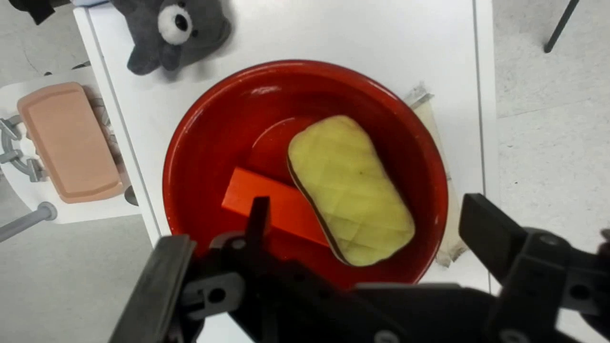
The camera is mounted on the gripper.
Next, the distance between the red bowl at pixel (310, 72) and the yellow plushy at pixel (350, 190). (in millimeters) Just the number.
65
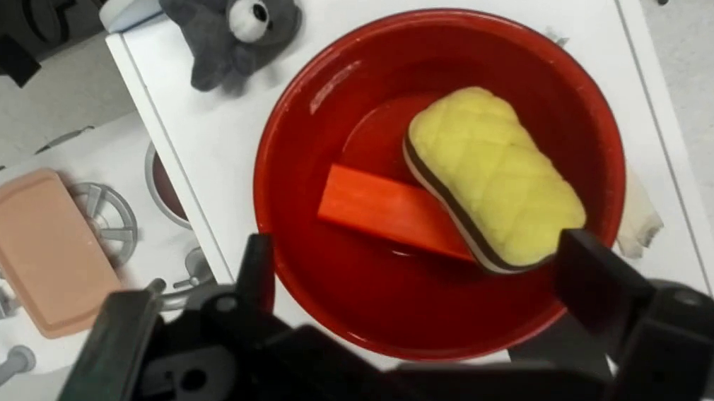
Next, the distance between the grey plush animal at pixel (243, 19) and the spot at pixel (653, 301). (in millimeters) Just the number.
191
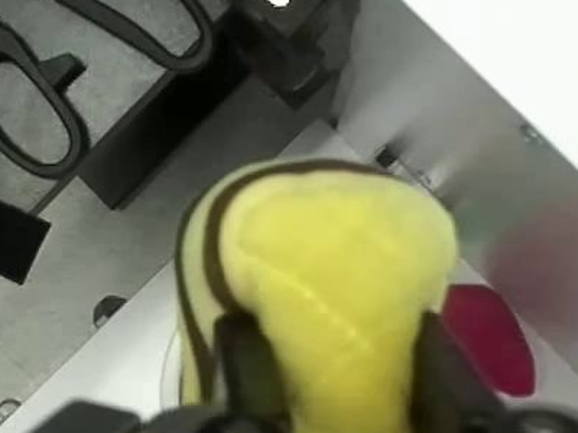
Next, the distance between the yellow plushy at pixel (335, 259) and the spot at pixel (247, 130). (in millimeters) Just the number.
895
